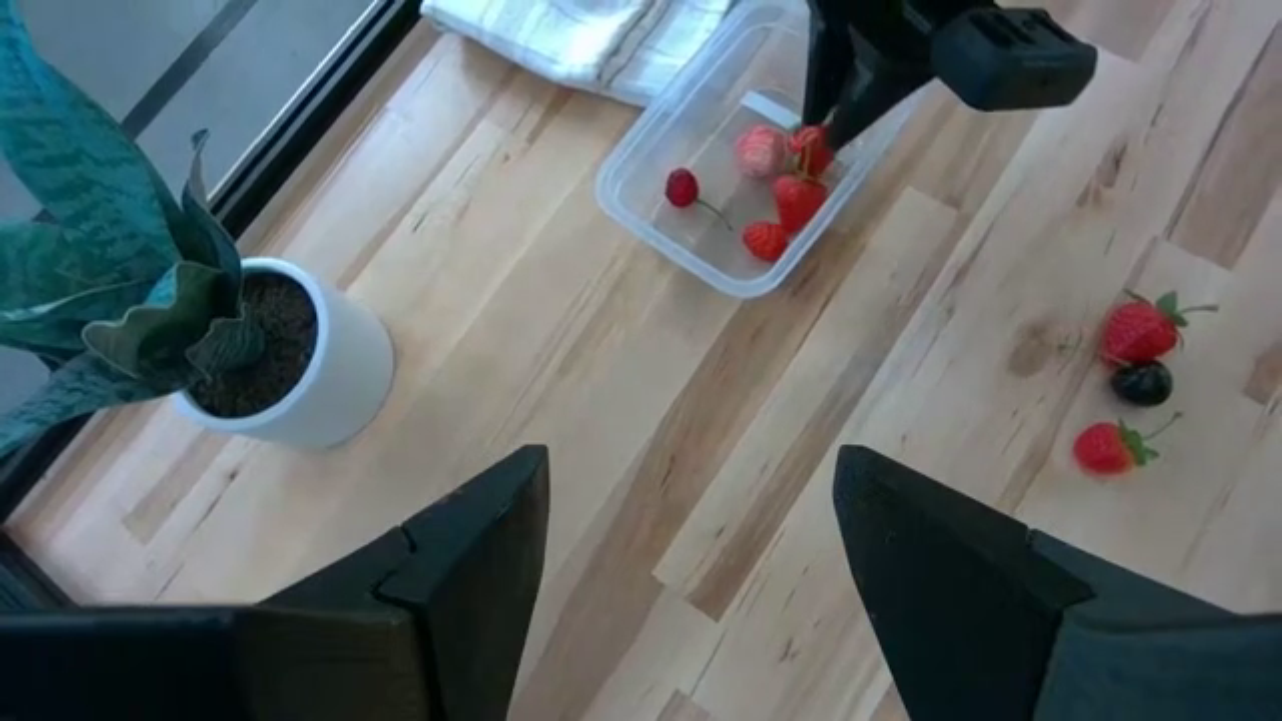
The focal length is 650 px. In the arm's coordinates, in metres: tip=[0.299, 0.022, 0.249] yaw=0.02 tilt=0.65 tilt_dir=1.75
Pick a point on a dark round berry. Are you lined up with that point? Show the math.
Dark round berry: pixel (1142, 381)
Going straight down, the gripper lands at: (724, 536)
Offset right in the image ~ 0.222 m
Offset up in the image ~ 0.076 m
Image right, in the arm's axes = (cos(yaw), sin(yaw)) = (cos(0.02), sin(0.02)) = (1.000, 0.020)
Image up, in the arm's axes = (-sin(yaw), cos(yaw)) = (-0.020, 1.000)
Move = offset right * image right + offset up * image up = 0.222 * (1.000, 0.020) + 0.076 * (-0.020, 1.000) = (0.220, 0.080) m
New position = tip + move = (0.299, 0.022) + (0.220, 0.080) = (0.519, 0.102) m
Distance to move = sqrt(0.220**2 + 0.080**2) = 0.234 m
Lined up (within 0.02 m)? 0.234 >= 0.02, so no
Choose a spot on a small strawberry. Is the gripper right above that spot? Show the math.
Small strawberry: pixel (1142, 327)
Going straight down, the gripper lands at: (724, 536)
Offset right in the image ~ 0.223 m
Offset up in the image ~ 0.103 m
Image right, in the arm's axes = (cos(yaw), sin(yaw)) = (cos(0.02), sin(0.02)) = (1.000, 0.020)
Image up, in the arm's axes = (-sin(yaw), cos(yaw)) = (-0.020, 1.000)
Move = offset right * image right + offset up * image up = 0.223 * (1.000, 0.020) + 0.103 * (-0.020, 1.000) = (0.221, 0.107) m
New position = tip + move = (0.299, 0.022) + (0.221, 0.107) = (0.520, 0.129) m
Distance to move = sqrt(0.221**2 + 0.107**2) = 0.246 m
Lined up (within 0.02 m)? 0.246 >= 0.02, so no
